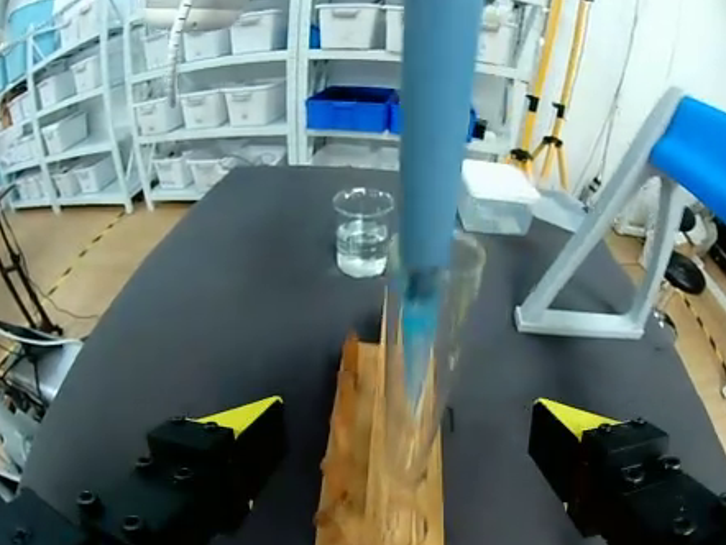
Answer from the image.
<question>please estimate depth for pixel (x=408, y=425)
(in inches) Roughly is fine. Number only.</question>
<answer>4</answer>
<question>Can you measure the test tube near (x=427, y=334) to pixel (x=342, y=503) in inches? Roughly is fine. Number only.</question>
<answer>7</answer>
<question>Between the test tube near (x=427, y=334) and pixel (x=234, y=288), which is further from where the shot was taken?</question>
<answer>pixel (x=234, y=288)</answer>
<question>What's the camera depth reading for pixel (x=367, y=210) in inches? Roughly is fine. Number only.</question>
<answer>15</answer>
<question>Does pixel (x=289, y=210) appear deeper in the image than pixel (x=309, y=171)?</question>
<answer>no</answer>
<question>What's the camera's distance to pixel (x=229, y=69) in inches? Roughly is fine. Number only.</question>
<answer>78</answer>
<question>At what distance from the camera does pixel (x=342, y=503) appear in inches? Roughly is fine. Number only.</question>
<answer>7</answer>
